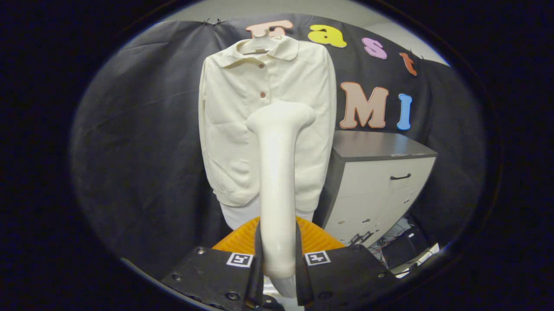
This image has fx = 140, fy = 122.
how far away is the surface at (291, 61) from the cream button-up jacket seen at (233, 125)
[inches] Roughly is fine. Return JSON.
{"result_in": 10}
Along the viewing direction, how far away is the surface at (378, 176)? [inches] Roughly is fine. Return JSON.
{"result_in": 14}
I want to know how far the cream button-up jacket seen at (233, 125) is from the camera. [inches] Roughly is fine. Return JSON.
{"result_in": 14}
